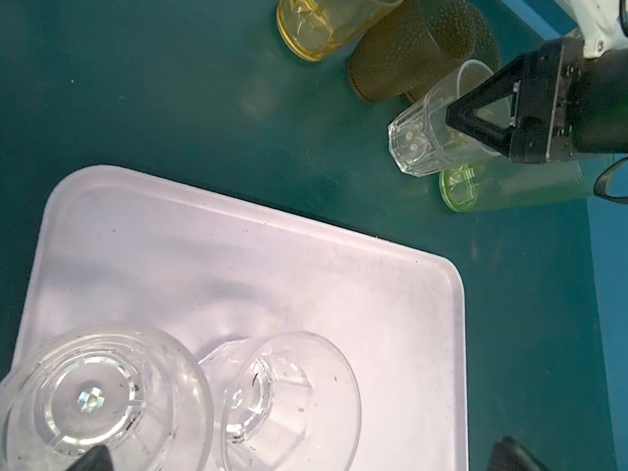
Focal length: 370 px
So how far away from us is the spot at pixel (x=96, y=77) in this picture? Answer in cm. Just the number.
23.9
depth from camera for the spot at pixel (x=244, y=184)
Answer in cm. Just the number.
28.9
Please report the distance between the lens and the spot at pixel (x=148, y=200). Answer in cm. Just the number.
24.3
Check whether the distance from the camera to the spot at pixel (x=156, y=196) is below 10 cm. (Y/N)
N
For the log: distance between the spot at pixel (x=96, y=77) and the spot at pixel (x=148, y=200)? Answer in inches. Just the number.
3.2
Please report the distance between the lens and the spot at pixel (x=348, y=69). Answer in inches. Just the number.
14.7
